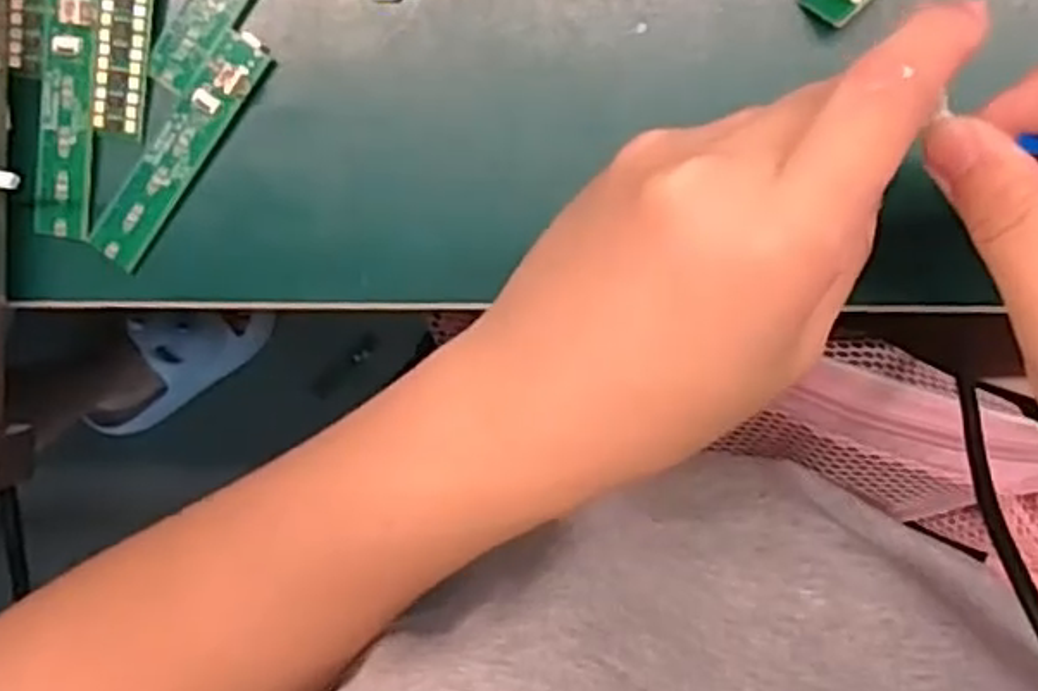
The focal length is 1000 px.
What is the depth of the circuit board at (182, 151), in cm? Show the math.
Edge pixels: (254, 38), (106, 259)
True size ≈ 8.4 cm
Apparent size = sqrt((254 - 106)^2 + (259 - 38)^2) = 266 px
Distance from the camera = focal length * true size / apparent size = 1000 * 8.4 / 266 = 31.6 cm
